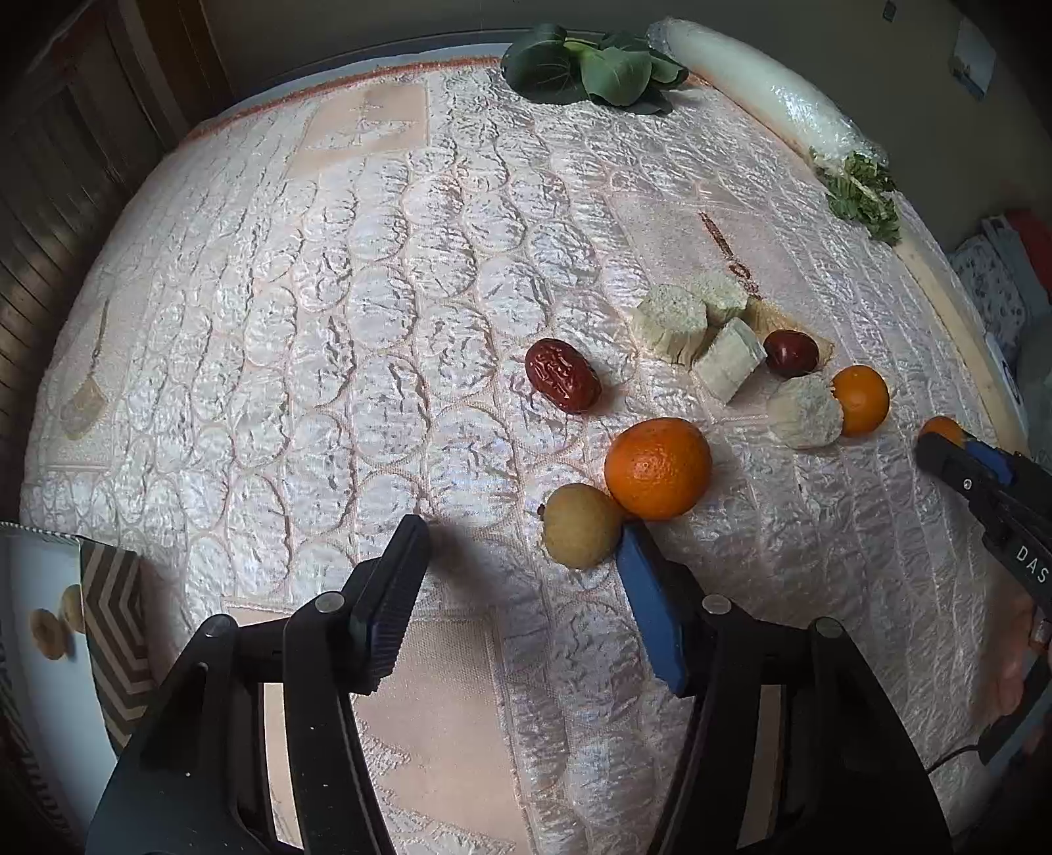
Q1. With the camera at the origin and axes x right, y down, z forward, what are the coordinates of the wrinkled red date in mm?
A1. 14, -17, 128

